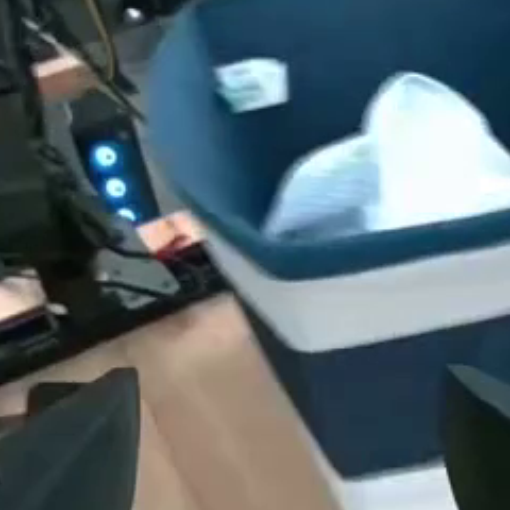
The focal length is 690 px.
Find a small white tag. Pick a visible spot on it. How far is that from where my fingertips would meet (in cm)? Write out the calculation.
Where the fingertips would meet: pixel (303, 409), depth ≈ 10.9 cm
Small white tag: pixel (253, 81), depth ≈ 49.1 cm
Ahead = object depth − fingertip depth = 49.1 − 10.9 = 38.2 cm
Right of the fingertips ≈ 0.2 cm
Down from the fingertips ≈ -16.8 cm
Distance = √(ahead² + right² + down²) = √(38.2² + 0.2² + (-16.8)²) = 41.7 cm
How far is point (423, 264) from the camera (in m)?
0.181
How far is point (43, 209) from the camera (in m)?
0.529
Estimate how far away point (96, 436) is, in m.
0.083
